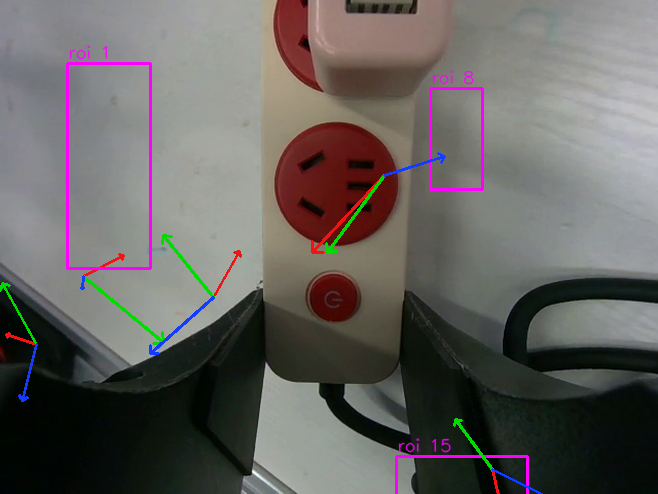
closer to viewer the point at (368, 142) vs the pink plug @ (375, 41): The pink plug @ (375, 41).
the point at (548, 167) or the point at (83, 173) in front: The point at (548, 167).
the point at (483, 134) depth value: 138 millimeters.
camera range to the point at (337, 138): 123 millimeters.
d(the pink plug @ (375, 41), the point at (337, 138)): 38 millimeters.
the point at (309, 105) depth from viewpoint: 124 millimeters.
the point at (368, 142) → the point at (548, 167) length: 61 millimeters.
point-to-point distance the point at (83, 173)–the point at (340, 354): 193 millimeters.
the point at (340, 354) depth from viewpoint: 140 millimeters.
